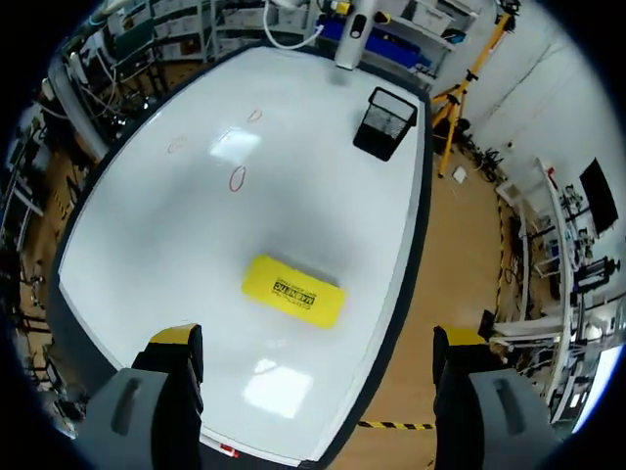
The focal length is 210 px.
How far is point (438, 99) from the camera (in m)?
1.294
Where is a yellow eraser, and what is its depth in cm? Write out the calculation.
Pixel: (272, 283)
Endpoints: (247, 271), (338, 312)
Apparent size = √((338 − 247)² + (312 − 271)²) = 100 px
Real size ≈ 10.8 cm
Depth = focal length × real size ÷ apparent size = 210 × 10.8 ÷ 100 = 22.7 cm
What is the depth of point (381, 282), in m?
0.261
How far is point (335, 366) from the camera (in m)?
0.217
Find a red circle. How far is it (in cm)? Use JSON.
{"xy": [240, 170], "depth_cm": 27.8}
